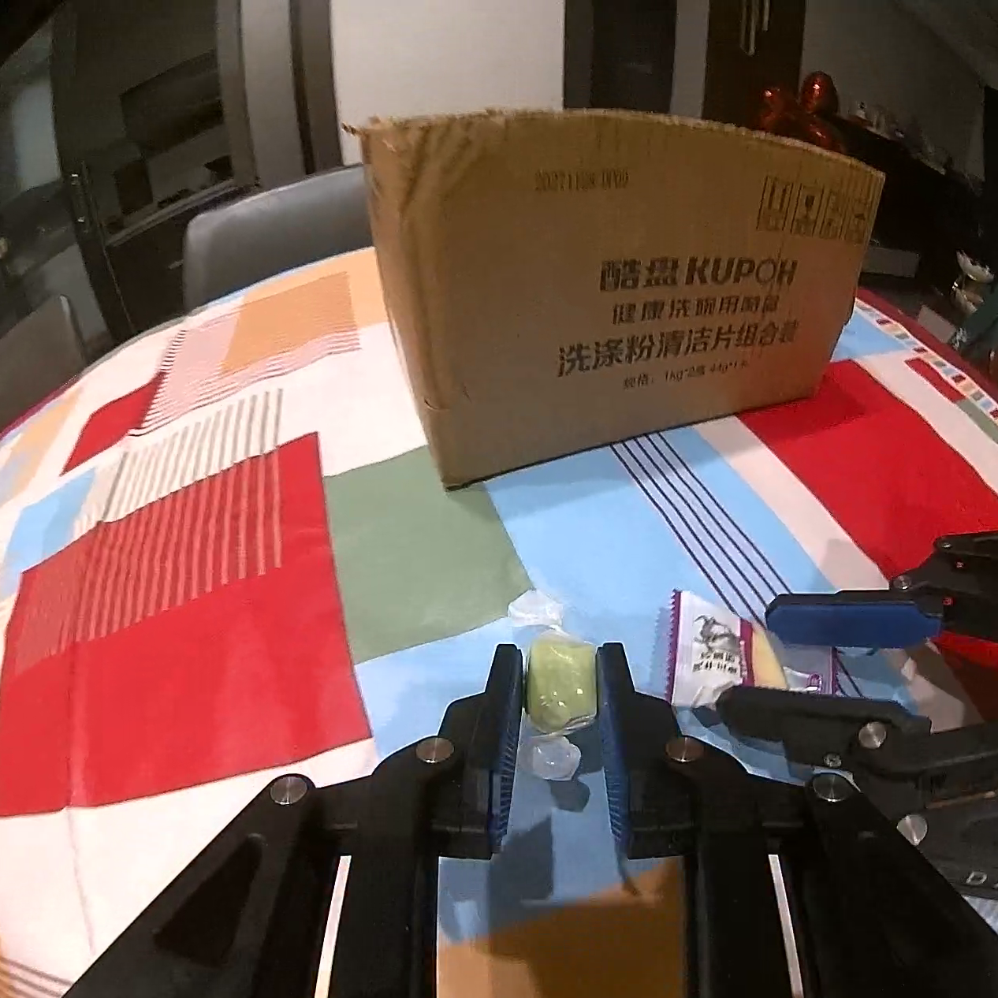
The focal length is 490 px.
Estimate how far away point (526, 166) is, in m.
0.114
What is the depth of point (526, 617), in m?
0.130
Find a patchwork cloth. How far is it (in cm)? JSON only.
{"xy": [210, 574], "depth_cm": 17.9}
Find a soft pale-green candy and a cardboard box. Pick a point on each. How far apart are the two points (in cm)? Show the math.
Soft pale-green candy: pixel (561, 663), depth ~ 11.7 cm
Cardboard box: pixel (592, 279), depth ~ 15.5 cm
Difference in the image plane ~ 12.3 cm
Depth difference = 15.5 - 11.7 = 3.8 cm
Straight-line distance = sqrt(difference in the image plane**2 + depth difference**2) = sqrt(12.3**2 + 3.8**2) = 12.9 cm
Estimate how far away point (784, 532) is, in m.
0.200
